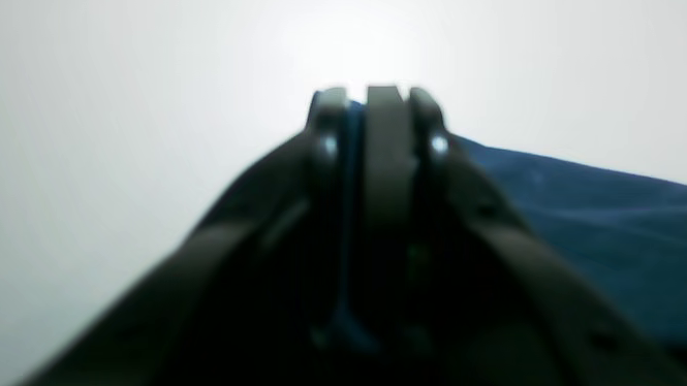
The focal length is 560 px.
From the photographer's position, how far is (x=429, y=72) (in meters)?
0.208

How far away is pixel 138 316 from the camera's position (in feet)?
0.211

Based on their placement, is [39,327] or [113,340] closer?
[113,340]

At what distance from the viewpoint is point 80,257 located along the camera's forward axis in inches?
7.17

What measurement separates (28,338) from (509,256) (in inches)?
6.19

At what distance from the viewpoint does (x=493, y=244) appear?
0.078 metres

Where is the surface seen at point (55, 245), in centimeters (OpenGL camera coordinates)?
(-9.1, -1.6, -18.3)

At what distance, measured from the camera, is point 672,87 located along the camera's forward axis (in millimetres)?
214

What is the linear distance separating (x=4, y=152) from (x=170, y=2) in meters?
0.078

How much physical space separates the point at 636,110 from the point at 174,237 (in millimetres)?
175

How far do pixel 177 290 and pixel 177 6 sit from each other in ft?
0.551

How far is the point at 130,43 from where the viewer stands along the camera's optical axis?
0.668 feet

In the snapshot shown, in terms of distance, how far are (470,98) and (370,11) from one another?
0.051m

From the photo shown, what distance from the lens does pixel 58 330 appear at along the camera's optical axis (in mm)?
175

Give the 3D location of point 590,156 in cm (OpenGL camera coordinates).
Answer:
(9.1, 1.4, -20.3)

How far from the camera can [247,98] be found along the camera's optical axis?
200 millimetres

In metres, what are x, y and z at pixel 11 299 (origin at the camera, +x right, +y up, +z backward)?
(-0.101, -0.032, -0.178)

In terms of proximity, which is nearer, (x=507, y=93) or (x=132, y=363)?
(x=132, y=363)

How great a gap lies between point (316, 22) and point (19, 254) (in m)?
0.128

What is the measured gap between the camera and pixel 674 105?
0.212m
